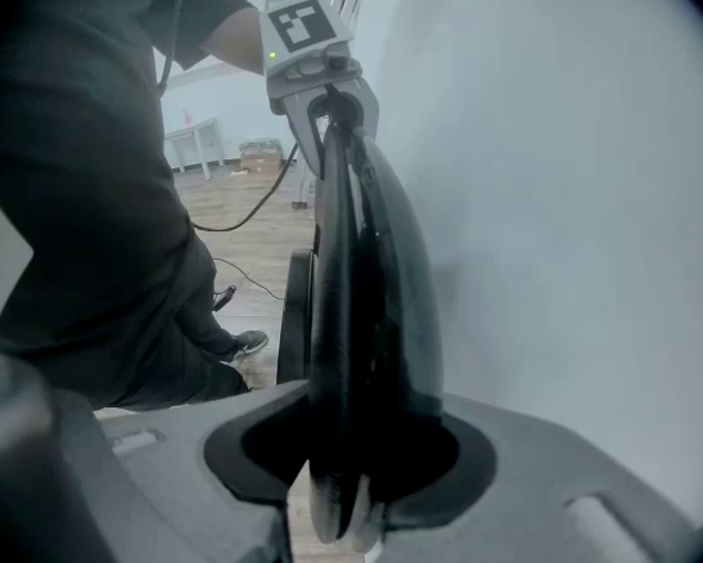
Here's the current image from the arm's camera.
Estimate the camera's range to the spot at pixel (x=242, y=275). approx. 1205 mm
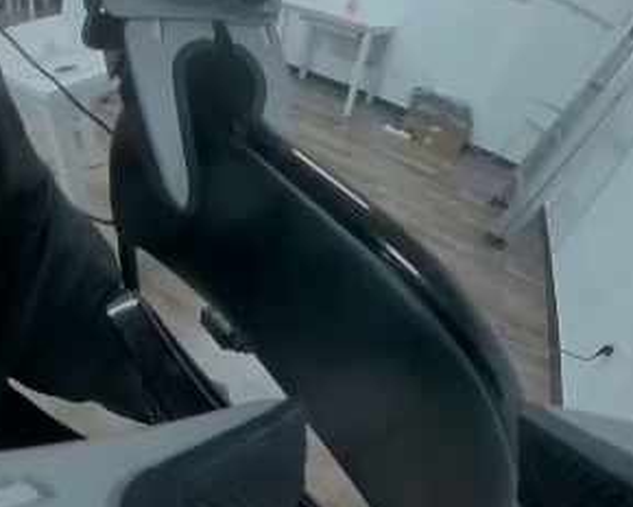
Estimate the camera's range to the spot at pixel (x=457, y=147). approx. 2395 mm
